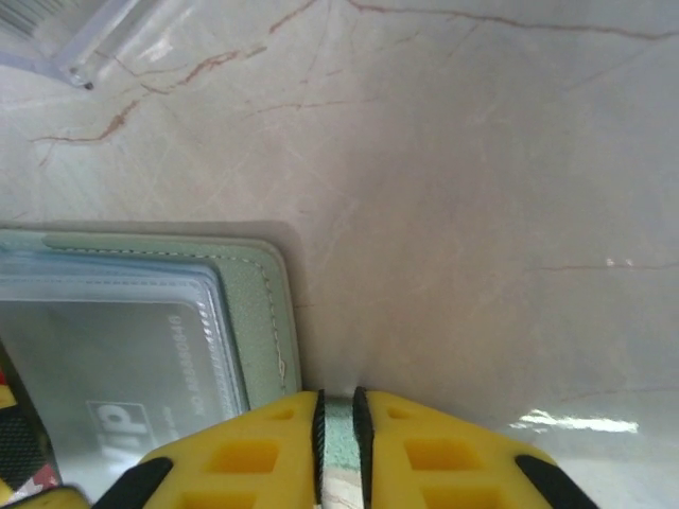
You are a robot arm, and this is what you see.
Prompt: What's the depth to point <85, 340> (cm)? Roughly is fine. Say it as you would aloud.
Response: Ten centimetres.

Prompt: what depth is point <114, 415> at
Measure in cm. Roughly is fine. Say it as you would aloud.
Response: Eleven centimetres.

Prompt: How far is point <328, 180> from where the picture was taken (cm)? Roughly is fine. Say it as you would aloud.
Response: Seven centimetres.

Prompt: dist point <586, 27> to point <503, 396> (cm)? Roughly is fine. Say it as you would aloud.
Response: Six centimetres.

Prompt: Depth reading at point <503, 396> (cm)? Roughly is fine. Say it as you would aloud.
Response: Eight centimetres.

